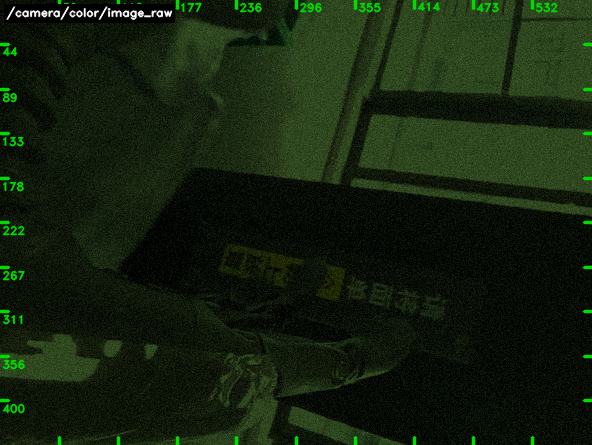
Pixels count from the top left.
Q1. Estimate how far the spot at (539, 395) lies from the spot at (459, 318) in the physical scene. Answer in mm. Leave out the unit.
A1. 53

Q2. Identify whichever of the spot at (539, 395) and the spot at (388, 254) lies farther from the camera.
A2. spot at (388, 254)

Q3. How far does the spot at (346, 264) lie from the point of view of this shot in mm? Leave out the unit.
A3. 258

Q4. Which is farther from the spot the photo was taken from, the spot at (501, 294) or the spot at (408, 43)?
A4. spot at (408, 43)

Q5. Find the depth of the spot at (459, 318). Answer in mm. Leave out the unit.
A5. 221

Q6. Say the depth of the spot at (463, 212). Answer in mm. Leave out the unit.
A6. 243

